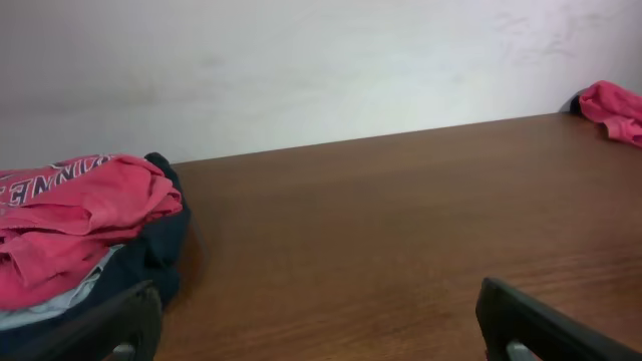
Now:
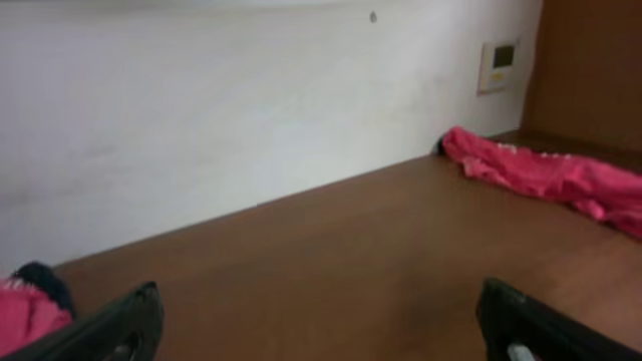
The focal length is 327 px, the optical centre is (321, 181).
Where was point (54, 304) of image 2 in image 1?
[169, 181]
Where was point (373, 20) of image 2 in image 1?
out of view
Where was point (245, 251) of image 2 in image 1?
[337, 176]
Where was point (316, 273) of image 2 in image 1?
[409, 206]
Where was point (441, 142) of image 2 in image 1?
[577, 100]
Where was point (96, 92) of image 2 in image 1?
out of view
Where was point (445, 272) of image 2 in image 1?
[568, 230]
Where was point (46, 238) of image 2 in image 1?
[166, 137]
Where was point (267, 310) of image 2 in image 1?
[354, 229]
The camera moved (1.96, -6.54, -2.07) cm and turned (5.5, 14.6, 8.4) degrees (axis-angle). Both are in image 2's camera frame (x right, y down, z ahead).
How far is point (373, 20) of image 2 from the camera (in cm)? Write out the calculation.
In image 1: out of view, so can't triangulate
Depth by eye ≈ 64.3 cm
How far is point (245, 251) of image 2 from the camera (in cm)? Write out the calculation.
In image 1: (337, 176)
Lens distortion: small
Corrected for the turn = (337, 176) rotated by (-5.5, -14.6, -8.4) degrees = (254, 212)
Parallax in y = 212 - 251 = -39 px
Pixels from centre = 212 - 181 = 31 px
Depth = (focal length * move down - pixels from centre * move ahead) / parallax = (327 * (-6.54) - 31 * (-2.07)) / (-39) = (-2138.58 - (-64.17)) / (-39) = -2074.41 / (-39) = 53.2 cm
